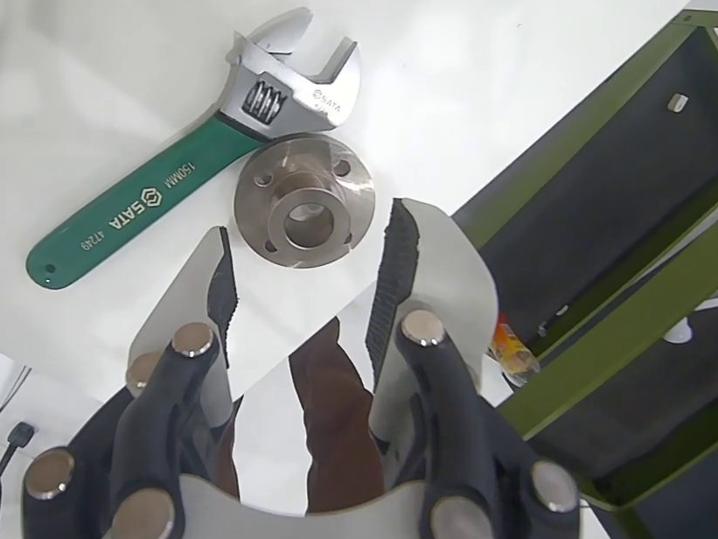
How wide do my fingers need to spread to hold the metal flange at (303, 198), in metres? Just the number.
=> 0.05
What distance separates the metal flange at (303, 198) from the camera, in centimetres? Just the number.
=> 15
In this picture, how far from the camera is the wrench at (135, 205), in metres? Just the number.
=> 0.16
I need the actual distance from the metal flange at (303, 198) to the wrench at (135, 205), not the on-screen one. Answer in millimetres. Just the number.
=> 64
